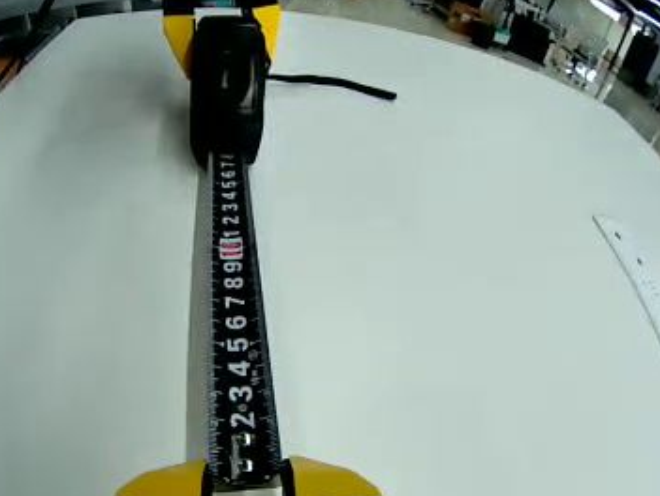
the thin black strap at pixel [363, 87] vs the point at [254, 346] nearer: the point at [254, 346]
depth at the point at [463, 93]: 44.1 centimeters
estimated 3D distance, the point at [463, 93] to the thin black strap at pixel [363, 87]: 15.7 centimeters
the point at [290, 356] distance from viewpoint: 16.7 centimeters
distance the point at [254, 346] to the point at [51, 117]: 26.2 centimeters
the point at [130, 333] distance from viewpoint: 15.4 centimeters
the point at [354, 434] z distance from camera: 15.0 centimeters
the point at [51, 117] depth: 25.1 centimeters
